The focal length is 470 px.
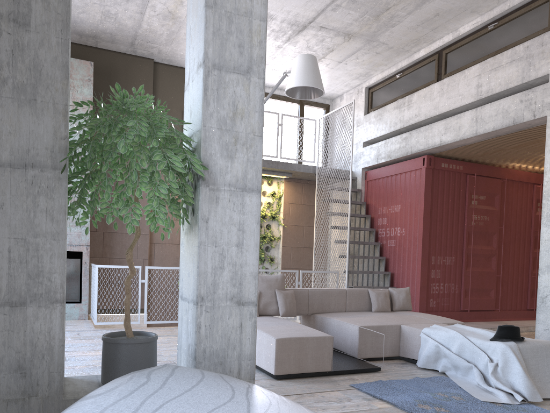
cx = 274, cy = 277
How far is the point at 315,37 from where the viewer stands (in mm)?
8327

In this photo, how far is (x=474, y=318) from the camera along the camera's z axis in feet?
30.5

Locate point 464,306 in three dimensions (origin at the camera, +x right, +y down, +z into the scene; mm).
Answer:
(3680, 568, 9155)

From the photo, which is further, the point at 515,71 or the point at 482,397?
the point at 515,71

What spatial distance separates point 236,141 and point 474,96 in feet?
19.8

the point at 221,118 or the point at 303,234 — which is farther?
the point at 303,234

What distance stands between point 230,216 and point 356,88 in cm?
874

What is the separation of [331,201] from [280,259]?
73.5 inches

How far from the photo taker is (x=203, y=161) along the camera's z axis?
9.43ft

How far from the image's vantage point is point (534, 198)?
388 inches

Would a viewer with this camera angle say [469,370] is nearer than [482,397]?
No

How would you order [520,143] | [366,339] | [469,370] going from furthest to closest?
[520,143]
[366,339]
[469,370]

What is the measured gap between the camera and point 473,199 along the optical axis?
30.1 feet

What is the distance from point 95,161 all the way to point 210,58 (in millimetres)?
949

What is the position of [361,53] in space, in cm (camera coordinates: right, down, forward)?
(163, -422, 888)

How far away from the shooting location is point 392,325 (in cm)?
575

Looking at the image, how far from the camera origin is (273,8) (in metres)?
7.40

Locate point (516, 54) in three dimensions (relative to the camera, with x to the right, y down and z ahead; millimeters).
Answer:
(3492, -3214, 6796)

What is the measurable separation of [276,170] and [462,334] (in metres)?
6.12

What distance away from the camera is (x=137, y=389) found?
204 cm

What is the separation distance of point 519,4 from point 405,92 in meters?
2.59

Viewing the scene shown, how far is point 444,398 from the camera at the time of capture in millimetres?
4080

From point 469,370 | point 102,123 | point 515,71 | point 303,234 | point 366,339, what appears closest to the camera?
point 102,123
